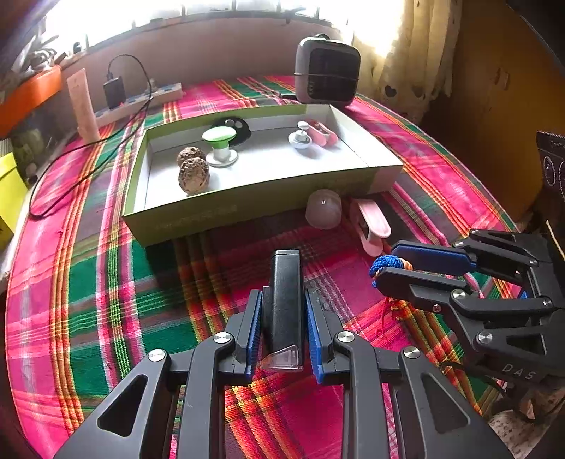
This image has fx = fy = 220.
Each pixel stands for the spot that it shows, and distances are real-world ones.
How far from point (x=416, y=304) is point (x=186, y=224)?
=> 15.0 cm
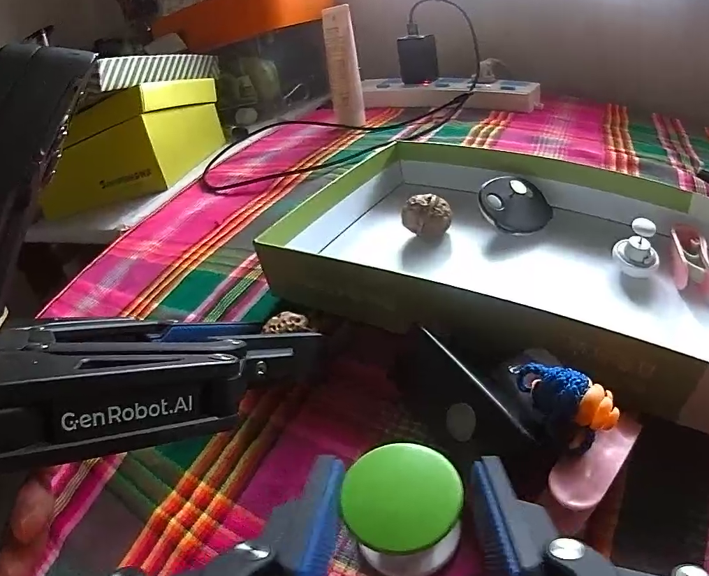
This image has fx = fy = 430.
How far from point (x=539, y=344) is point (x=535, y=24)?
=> 58.1 cm
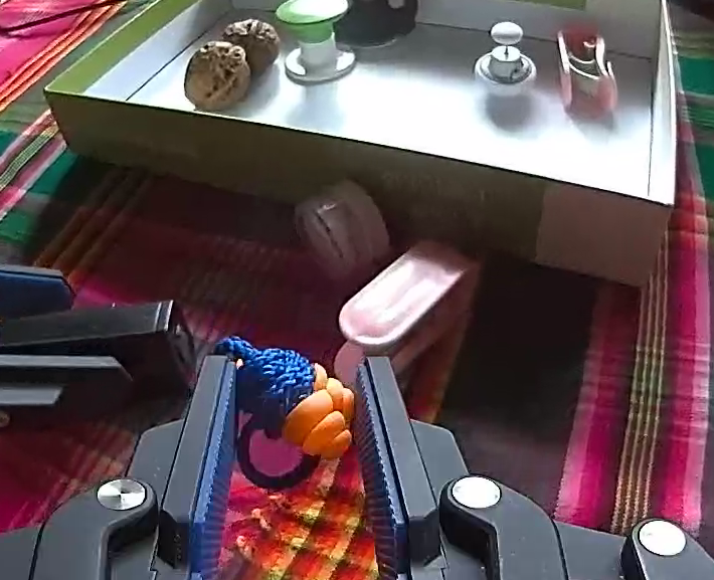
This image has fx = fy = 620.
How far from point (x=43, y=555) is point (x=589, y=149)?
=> 22.0 cm
